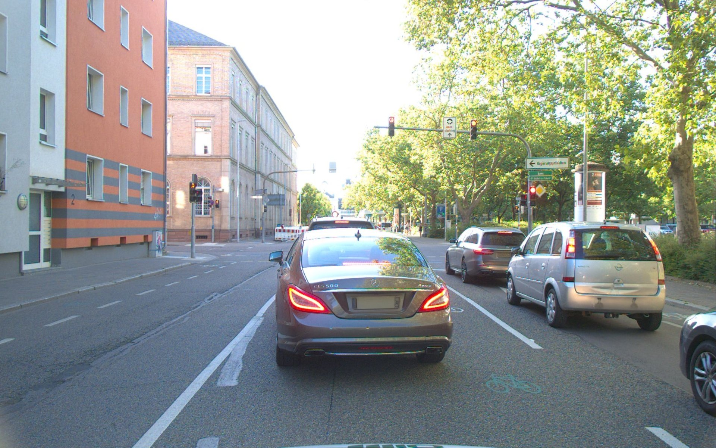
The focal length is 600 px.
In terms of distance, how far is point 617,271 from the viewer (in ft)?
29.3

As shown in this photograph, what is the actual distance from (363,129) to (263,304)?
202ft

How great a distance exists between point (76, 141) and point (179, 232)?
85.9ft

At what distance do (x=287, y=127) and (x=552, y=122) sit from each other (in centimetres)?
3999

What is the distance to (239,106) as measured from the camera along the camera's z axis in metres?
48.2

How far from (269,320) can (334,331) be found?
14.3 feet

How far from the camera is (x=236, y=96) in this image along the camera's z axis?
46.7 metres

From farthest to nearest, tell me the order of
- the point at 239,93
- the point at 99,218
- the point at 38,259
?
the point at 239,93, the point at 99,218, the point at 38,259

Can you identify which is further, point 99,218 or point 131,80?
point 131,80

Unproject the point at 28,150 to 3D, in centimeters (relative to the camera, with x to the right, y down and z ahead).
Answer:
(-870, -173, 1561)

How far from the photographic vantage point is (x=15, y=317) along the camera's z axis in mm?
10116

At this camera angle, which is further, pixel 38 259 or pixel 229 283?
pixel 38 259

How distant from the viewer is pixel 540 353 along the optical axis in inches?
284

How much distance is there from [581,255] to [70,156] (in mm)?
15167

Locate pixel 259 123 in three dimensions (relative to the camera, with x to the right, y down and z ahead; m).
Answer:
(-9.81, -8.67, 56.62)

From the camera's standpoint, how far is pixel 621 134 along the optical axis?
47.6 metres

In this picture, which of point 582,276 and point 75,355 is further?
point 582,276

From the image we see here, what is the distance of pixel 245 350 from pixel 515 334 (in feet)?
12.4

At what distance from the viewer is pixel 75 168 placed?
18.3m

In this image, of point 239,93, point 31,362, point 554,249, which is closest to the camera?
point 31,362

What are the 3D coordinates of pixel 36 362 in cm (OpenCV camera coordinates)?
(-369, 153, 680)

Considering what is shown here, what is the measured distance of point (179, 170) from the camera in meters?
44.0

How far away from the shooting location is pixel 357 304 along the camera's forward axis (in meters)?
5.70
